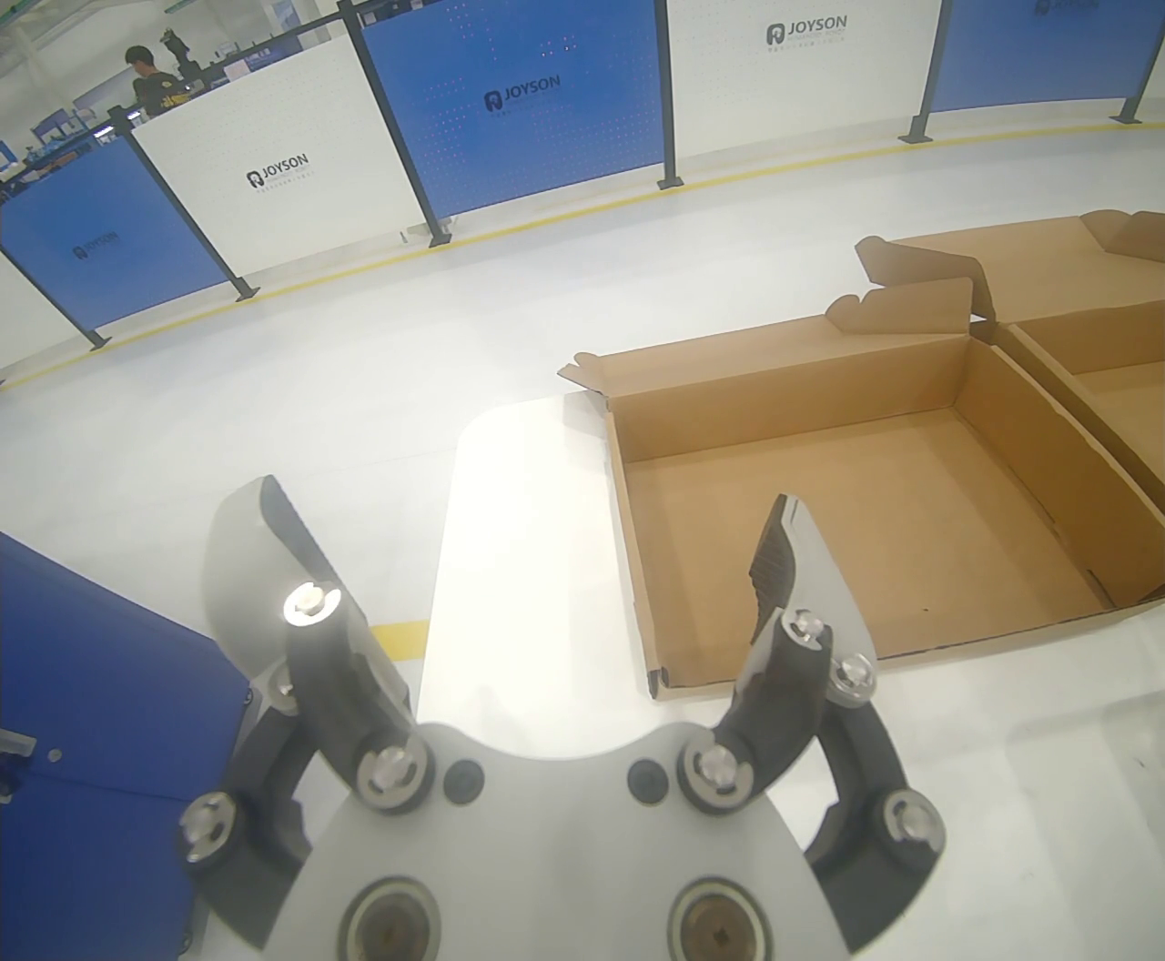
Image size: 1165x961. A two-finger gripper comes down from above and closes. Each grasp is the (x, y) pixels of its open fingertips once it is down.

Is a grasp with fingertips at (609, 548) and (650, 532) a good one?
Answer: Yes

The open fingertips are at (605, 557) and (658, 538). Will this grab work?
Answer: Yes

